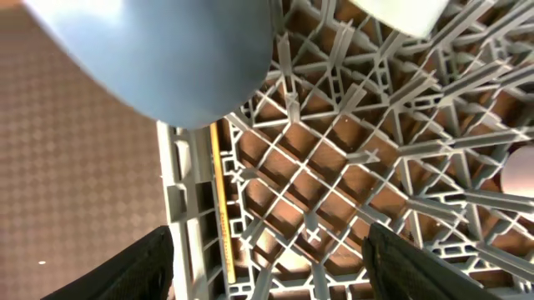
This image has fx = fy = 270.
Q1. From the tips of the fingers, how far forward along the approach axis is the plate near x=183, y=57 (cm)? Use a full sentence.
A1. Only counting the approach direction, the plate near x=183, y=57 is forward of the fingertip plane by 5.3 cm.

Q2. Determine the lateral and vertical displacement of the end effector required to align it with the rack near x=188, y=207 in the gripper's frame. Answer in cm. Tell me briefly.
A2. The gripper should go 6.7 cm left and 7.4 cm down.

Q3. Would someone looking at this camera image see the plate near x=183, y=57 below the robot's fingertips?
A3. No.

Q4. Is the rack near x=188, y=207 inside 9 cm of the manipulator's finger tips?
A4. No

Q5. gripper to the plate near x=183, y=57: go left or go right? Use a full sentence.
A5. With the gripper as reference, the plate near x=183, y=57 sits to the left.

